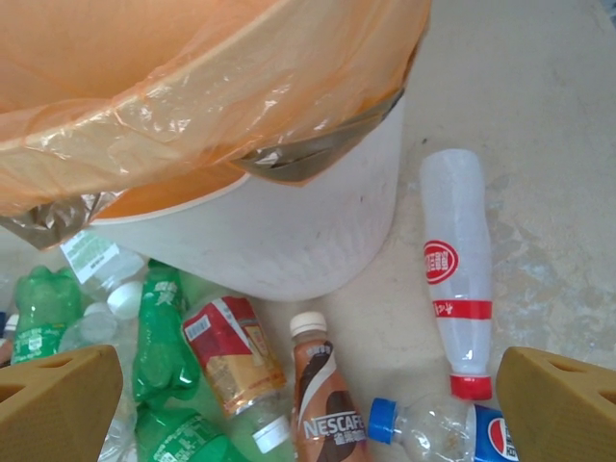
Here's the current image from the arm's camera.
quick check: the bin wall located at (289, 241) or point (382, 318) closer to cam?
[A] the bin wall located at (289, 241)
[B] point (382, 318)
A
Quick sanity check: point (83, 201) more than 30cm out from the camera?
[A] No
[B] Yes
A
distance camera the white red-capped bottle located at (457, 269)
[A] 43.4cm
[B] 29.9cm
B
how far is it the white red-capped bottle located at (457, 269) to point (355, 175)
[A] 15.4cm
[B] 3.6cm
[C] 7.4cm
A
Give me the range from the camera to point (442, 180).
[A] 7.7cm
[B] 32.6cm
[C] 67.3cm
[D] 15.8cm
B
Distance between the bin wall located at (289, 241) and point (83, 201) please
[A] 5.0cm
[B] 10.7cm
[C] 2.4cm
[D] 1.1cm
B
